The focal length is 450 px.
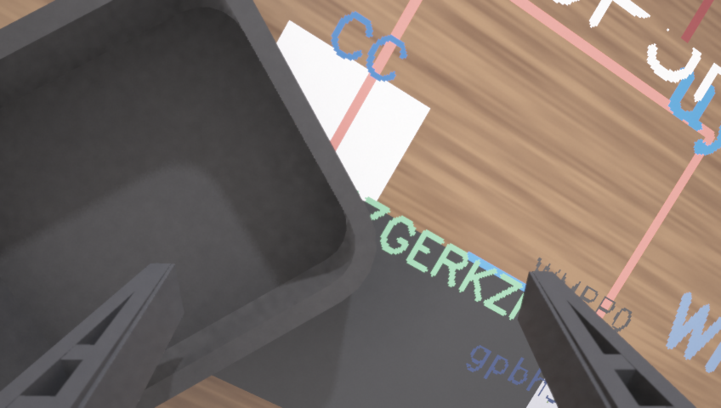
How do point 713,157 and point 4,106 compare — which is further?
point 713,157

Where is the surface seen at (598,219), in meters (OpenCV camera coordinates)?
(0.080, 0.005, 0.153)

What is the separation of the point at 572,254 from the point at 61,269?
16.0cm

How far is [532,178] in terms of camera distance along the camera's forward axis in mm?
148

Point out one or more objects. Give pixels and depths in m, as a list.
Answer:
- tray (166,181): 0.132 m

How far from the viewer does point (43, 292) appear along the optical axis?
132mm

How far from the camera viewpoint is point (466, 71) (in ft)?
0.462

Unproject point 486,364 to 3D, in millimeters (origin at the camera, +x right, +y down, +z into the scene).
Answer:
(43, 55, 155)

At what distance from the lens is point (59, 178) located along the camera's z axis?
0.128 meters

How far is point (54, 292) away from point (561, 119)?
16.4 centimetres

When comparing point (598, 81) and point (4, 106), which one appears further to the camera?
point (598, 81)

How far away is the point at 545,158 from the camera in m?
0.148

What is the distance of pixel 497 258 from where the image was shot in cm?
15.0

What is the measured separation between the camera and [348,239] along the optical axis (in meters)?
0.132

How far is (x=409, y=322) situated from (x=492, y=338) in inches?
1.18

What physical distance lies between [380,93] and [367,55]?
12 millimetres

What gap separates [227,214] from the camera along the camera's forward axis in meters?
0.135
